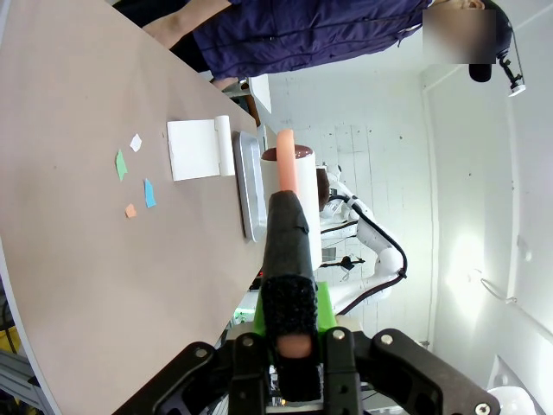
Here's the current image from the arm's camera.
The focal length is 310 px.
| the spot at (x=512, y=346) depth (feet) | 7 |
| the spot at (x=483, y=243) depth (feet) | 9 |
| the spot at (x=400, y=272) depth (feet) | 4 |
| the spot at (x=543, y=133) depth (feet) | 5 |
